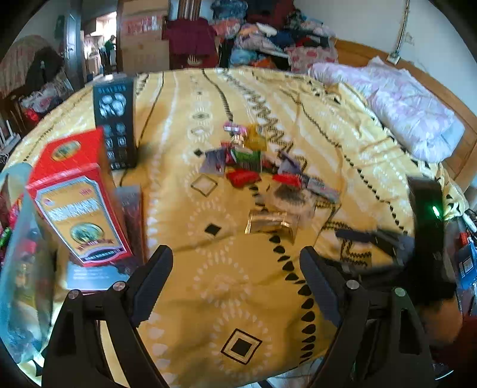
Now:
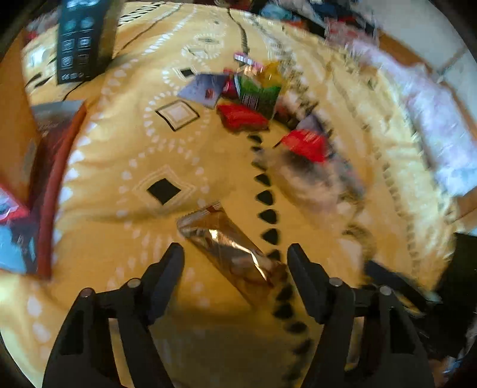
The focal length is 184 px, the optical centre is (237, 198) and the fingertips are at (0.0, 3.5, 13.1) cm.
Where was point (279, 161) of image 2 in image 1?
[270, 198]
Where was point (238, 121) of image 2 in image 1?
[241, 181]
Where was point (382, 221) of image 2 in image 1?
[359, 212]
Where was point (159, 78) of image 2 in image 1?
[183, 161]
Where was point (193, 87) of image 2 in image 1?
[207, 164]
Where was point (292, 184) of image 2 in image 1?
[281, 208]
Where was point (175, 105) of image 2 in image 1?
[200, 179]
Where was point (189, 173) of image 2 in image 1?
[222, 218]
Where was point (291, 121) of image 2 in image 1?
[273, 168]
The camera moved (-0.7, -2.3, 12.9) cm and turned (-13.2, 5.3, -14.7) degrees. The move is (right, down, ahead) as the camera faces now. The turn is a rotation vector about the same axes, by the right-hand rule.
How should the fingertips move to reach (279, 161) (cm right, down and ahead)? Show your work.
Same point in image 1: (270, 198)
Lens distortion: too large to triangulate
Depth by eye: about 17.4 cm
Right of the camera: about 4.1 cm
Down from the camera: about -3.7 cm
Offset = (right, down, depth) - fingertips = (4.1, -3.7, 17.4) - (0.0, 3.5, 13.1) = (4.1, -7.2, 4.3) cm
Is that point where the fingertips would close? no
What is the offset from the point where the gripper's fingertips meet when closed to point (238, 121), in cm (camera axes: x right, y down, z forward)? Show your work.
Same point in image 1: (241, 181)
Lens distortion: too large to triangulate
Depth by eye: about 18.6 cm
Right of the camera: about 0.1 cm
Down from the camera: about -8.3 cm
Offset = (right, down, depth) - fingertips = (0.1, -8.3, 18.6) - (0.0, 3.5, 13.1) = (0.1, -11.8, 5.5) cm
Is that point where the fingertips would close? no
